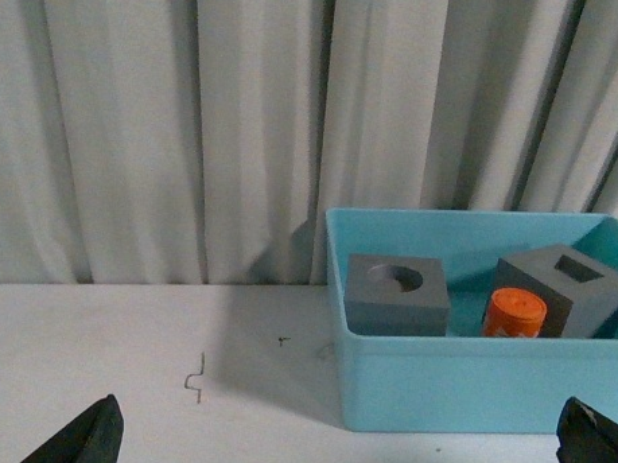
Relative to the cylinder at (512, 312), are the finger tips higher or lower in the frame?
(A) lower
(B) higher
(A)
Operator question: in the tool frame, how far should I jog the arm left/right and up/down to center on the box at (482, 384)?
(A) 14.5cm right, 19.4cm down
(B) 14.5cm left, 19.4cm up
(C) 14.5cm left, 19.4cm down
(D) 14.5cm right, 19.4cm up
(A)
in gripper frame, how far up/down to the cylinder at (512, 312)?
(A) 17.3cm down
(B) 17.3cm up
(A)
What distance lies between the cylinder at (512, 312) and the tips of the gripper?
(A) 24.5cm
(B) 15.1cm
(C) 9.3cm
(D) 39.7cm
(D)
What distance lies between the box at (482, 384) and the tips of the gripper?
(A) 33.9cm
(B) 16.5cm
(A)
